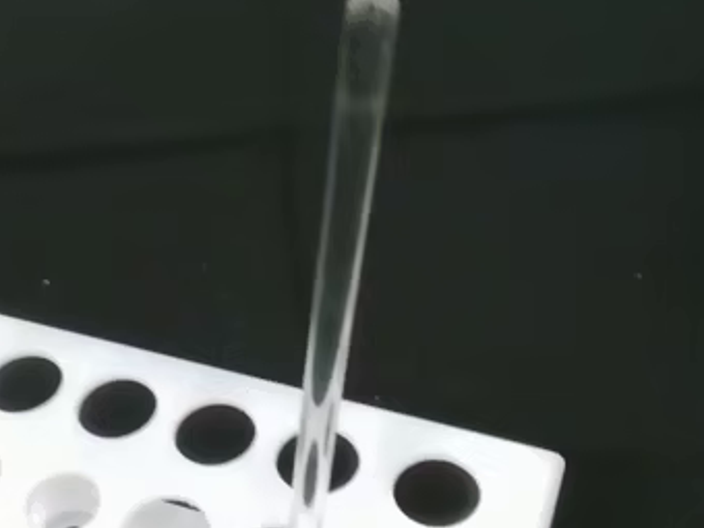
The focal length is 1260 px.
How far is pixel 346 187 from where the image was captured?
0.705 ft

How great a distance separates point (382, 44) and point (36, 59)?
1.379 feet

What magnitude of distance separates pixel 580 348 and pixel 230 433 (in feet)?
0.504

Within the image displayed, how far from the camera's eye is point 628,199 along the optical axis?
518mm

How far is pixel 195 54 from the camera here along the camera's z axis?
58.5 cm

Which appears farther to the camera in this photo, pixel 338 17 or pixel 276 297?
pixel 338 17

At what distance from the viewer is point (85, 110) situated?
1.826ft

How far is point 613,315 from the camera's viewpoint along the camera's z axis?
0.475 m

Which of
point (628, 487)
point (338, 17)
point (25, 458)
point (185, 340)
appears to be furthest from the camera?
point (338, 17)

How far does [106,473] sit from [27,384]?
6.9 centimetres

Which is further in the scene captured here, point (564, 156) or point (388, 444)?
point (564, 156)

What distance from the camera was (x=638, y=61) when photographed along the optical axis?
58.0 cm

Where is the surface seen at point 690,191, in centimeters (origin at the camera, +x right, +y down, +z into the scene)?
(13.4, -2.9, 52.2)

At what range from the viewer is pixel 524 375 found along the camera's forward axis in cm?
45.6

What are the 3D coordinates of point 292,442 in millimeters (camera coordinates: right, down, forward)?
(-16, 48, 334)

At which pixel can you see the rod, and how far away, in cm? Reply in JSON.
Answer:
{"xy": [338, 274], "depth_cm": 22.9}

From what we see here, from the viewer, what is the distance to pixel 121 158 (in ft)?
1.755

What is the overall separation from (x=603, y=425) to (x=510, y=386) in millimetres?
34
